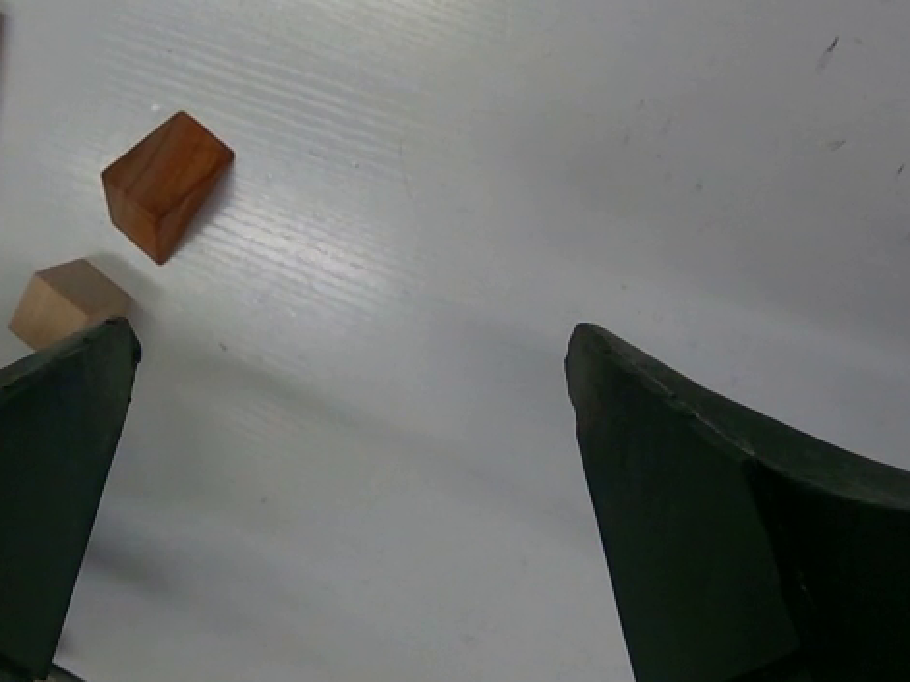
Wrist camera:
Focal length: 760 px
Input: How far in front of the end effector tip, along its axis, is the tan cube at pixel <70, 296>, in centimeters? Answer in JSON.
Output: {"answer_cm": 9.4}
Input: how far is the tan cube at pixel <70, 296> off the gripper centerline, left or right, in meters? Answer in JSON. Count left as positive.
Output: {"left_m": 0.116}
